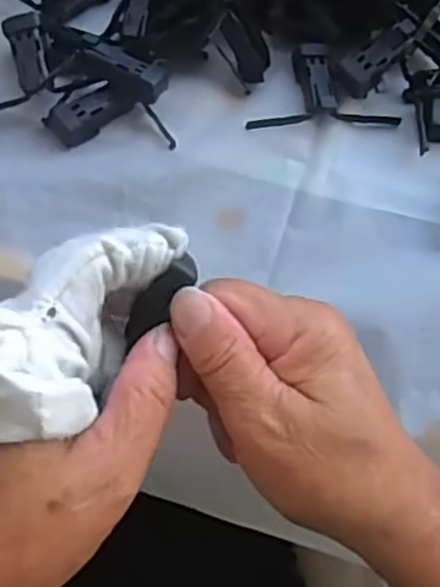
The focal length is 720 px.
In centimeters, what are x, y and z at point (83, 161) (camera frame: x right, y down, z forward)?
(-6.9, -6.8, 36.7)

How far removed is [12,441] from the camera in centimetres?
21.8

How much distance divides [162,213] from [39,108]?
9.2 cm

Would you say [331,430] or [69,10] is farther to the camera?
[69,10]

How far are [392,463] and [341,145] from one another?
18.5 cm

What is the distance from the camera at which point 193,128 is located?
37.8 centimetres

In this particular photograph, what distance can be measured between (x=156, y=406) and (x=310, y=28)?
0.246 metres

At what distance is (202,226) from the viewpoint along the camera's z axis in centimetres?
36.0

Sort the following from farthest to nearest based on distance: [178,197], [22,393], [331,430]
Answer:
[178,197] > [331,430] > [22,393]

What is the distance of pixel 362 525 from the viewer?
25.2 cm

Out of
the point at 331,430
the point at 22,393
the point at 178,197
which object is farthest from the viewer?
the point at 178,197

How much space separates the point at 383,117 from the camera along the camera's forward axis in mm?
382

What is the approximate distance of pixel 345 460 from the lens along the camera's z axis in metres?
0.246

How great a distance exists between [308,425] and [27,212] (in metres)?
0.180

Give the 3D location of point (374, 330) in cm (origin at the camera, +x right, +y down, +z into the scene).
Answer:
(7.2, 1.6, 33.6)

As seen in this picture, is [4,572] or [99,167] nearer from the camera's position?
[4,572]

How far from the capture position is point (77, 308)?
0.236 metres

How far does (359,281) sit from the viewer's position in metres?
0.349

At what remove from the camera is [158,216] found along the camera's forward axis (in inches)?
14.14

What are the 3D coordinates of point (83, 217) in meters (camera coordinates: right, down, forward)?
(-0.066, -0.038, 0.353)

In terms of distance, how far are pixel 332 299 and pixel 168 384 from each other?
0.122 meters

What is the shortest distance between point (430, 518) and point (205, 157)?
203mm
